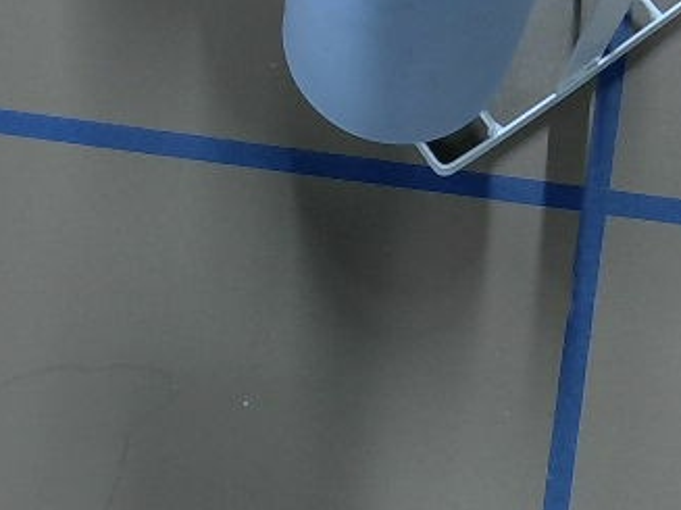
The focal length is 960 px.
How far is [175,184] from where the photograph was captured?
0.390 metres

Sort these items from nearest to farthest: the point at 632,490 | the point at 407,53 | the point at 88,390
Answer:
the point at 407,53 → the point at 632,490 → the point at 88,390

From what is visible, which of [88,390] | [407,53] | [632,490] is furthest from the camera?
[88,390]

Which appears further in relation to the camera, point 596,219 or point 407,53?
point 596,219

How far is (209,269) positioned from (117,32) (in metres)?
0.104

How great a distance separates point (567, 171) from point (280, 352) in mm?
134

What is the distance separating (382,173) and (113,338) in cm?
12.4

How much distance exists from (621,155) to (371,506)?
0.169 m

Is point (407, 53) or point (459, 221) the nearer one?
point (407, 53)

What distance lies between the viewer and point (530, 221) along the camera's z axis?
375mm

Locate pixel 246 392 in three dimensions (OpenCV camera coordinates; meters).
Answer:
(-0.036, 0.054, 0.377)

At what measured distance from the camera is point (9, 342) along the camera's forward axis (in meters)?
0.388

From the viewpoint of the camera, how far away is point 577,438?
36.3 cm

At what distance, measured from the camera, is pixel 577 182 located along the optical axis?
0.376 m

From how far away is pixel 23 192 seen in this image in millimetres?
395

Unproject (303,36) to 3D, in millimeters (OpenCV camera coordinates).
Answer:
(-11, -65, 291)

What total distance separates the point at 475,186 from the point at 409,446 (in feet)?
0.346

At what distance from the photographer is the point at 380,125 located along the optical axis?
1.020 ft

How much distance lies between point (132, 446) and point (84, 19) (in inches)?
6.80

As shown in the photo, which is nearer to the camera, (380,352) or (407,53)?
(407,53)

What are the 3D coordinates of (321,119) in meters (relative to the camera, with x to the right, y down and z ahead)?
(-0.007, -0.054, 0.388)

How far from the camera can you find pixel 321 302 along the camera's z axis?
37.9cm

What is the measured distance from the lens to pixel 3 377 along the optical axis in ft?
1.268
